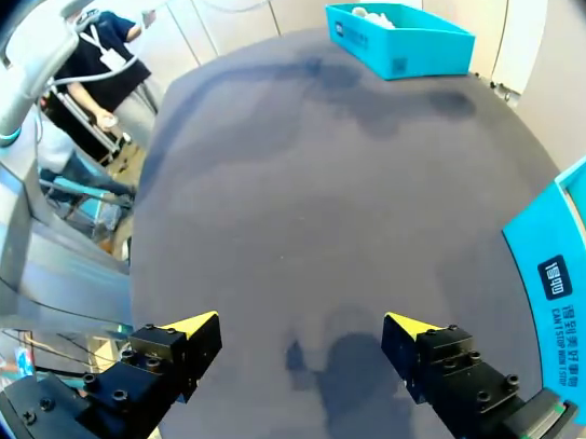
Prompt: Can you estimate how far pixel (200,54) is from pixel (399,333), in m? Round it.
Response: Somewhere around 2.32 m.

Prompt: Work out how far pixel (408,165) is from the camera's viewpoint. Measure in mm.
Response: I'd estimate 322 mm.

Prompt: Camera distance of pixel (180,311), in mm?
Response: I'd estimate 303 mm.

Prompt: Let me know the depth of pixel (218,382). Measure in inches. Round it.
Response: That's 10 in.

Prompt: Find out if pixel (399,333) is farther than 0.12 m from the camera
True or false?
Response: false

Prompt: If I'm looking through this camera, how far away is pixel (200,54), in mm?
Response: About 1538 mm.

